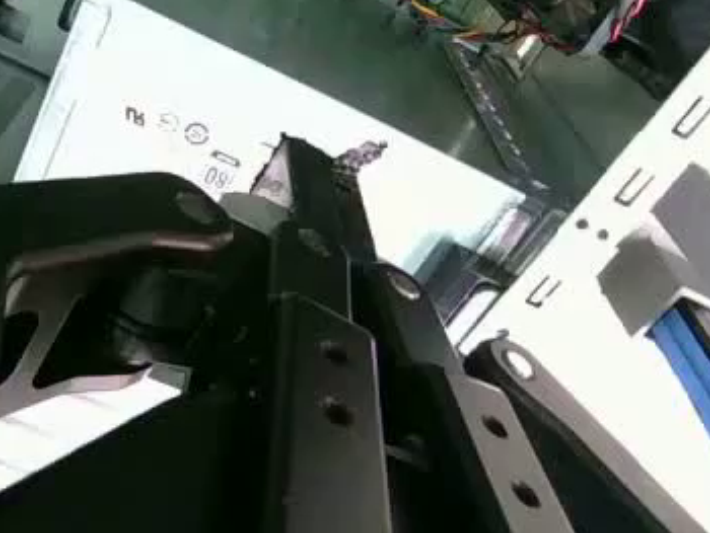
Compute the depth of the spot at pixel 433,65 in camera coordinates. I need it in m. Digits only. 0.301
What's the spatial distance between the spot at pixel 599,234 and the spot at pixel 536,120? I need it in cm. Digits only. 8.0
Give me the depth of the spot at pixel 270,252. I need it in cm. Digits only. 11.4
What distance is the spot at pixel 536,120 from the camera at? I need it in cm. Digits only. 29.1
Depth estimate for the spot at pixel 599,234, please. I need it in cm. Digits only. 22.4
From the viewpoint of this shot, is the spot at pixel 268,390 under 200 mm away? Yes.
